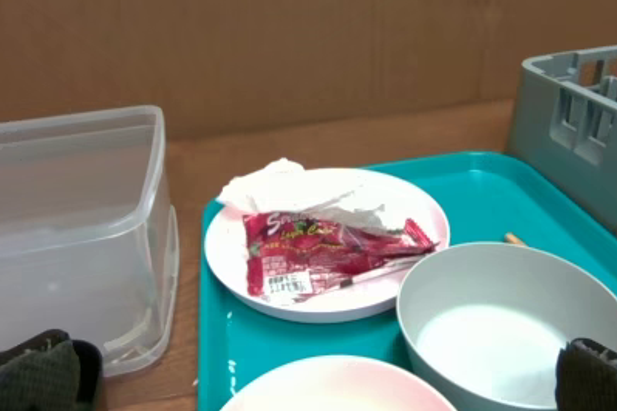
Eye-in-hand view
Q: Toward the round pale plate located at column 402, row 203: must the teal tray located at column 498, row 200 shift left or right in the frame?
(A) right (B) left
A: B
Q: Would the gripper fingertips be able to reach the red wrapper located at column 310, row 251 by moving at most 40 centimetres in a straight line?
(A) No (B) Yes
A: B
